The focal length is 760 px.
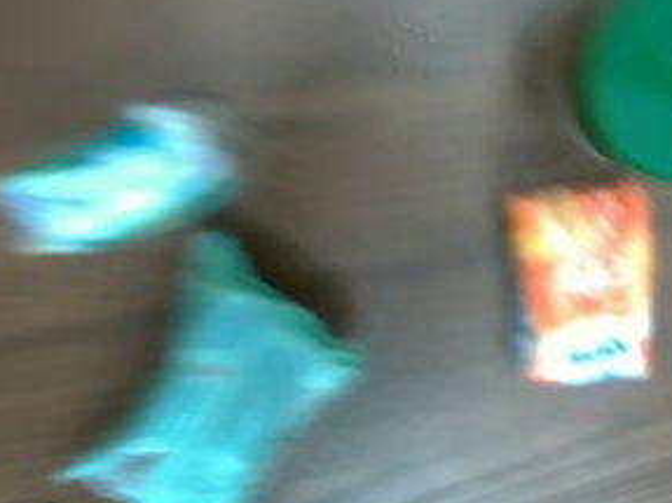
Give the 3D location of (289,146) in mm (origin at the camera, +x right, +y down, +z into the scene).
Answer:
(-18, -42, 305)

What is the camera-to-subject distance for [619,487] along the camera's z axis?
1.092ft

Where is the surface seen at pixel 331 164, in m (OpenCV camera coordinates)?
(-0.001, -0.034, 0.306)

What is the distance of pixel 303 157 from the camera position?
0.31 meters

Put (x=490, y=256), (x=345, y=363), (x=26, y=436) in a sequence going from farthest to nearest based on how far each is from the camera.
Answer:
(x=26, y=436), (x=490, y=256), (x=345, y=363)

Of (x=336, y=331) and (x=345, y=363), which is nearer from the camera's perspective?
(x=345, y=363)

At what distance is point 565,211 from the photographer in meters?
0.28

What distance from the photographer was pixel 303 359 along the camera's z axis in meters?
0.29

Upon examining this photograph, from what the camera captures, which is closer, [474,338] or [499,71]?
[499,71]

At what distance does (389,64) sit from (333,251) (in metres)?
0.08

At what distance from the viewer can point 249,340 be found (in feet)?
0.95

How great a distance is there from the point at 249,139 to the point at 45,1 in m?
0.09

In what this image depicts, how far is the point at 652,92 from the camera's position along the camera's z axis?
21.3 centimetres

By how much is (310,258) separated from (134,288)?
0.07 meters

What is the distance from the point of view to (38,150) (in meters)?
0.31

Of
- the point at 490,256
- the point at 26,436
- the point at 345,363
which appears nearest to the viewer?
the point at 345,363

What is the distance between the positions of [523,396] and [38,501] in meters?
0.22

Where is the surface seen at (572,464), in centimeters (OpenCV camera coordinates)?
(10.6, 9.5, 33.1)

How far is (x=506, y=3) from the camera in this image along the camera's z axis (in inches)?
11.41

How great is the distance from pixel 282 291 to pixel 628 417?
16.1 centimetres

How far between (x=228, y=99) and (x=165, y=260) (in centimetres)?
7.1

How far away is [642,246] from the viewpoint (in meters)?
0.29
